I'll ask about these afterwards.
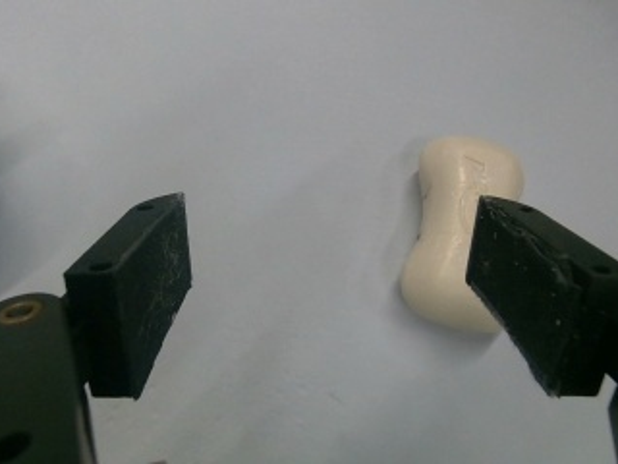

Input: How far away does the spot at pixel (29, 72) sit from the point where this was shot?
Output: That's 22.6 centimeters.
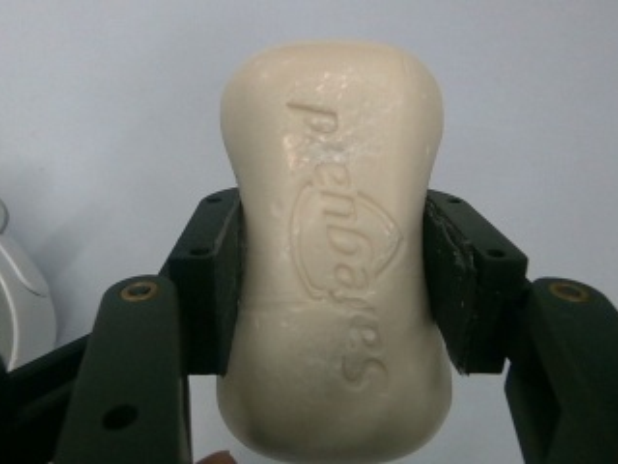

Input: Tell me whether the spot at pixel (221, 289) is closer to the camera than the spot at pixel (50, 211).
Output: yes
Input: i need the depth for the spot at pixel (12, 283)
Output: Approximately 15.6 centimeters.
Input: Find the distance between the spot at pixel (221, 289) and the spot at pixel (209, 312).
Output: About 0.5 centimeters.
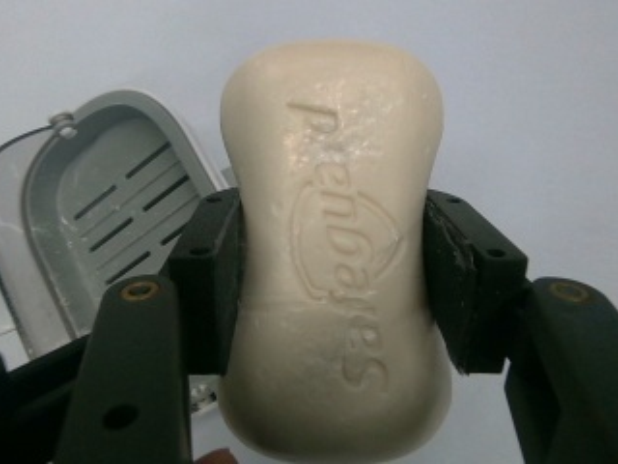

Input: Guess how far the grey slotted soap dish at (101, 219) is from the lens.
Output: 17.6 centimeters.
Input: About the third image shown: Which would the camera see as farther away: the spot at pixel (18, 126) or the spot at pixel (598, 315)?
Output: Looks like the spot at pixel (18, 126).
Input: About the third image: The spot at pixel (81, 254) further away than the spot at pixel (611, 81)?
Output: no
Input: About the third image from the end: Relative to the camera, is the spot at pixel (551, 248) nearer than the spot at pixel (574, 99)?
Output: yes
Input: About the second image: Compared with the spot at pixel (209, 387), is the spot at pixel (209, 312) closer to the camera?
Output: yes
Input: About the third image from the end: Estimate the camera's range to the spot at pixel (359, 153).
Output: 22.5 centimeters, roughly.
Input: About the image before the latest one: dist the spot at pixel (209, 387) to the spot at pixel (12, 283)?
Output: Around 9.4 centimeters, point to point.
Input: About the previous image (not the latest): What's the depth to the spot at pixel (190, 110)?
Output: Looks like 22.9 centimeters.
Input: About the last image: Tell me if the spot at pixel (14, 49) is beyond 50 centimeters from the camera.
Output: no
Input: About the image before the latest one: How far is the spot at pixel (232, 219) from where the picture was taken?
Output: 9.3 centimeters from the camera.
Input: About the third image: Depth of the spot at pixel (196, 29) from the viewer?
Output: 22.3 centimeters or so.
